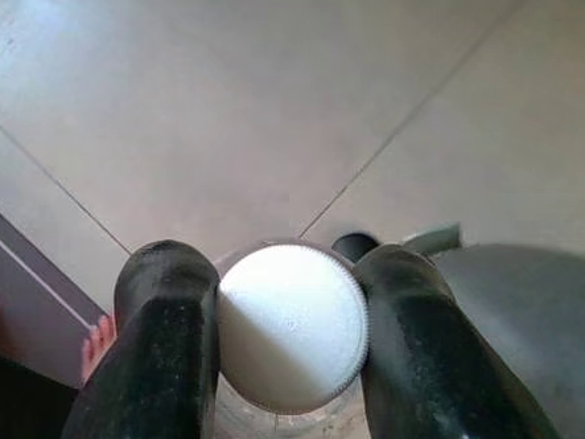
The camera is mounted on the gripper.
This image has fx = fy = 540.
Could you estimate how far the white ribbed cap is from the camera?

approx. 8.6 centimetres

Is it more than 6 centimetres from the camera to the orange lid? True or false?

not visible

